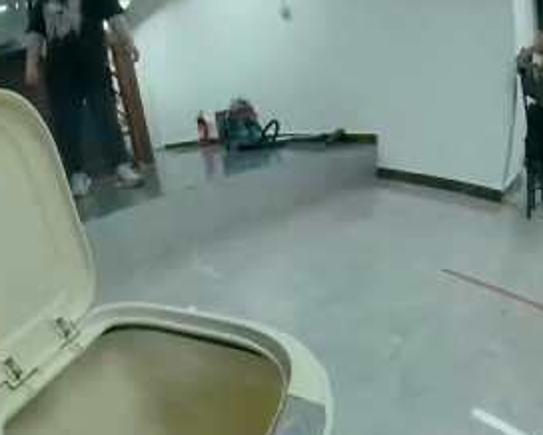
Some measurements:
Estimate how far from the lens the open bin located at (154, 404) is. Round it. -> 32 centimetres
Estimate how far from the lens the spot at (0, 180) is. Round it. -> 21 centimetres
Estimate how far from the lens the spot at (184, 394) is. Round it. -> 31 centimetres
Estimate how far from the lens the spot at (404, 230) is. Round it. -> 150 centimetres
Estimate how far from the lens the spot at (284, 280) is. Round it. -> 108 centimetres
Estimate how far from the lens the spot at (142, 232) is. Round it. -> 130 centimetres
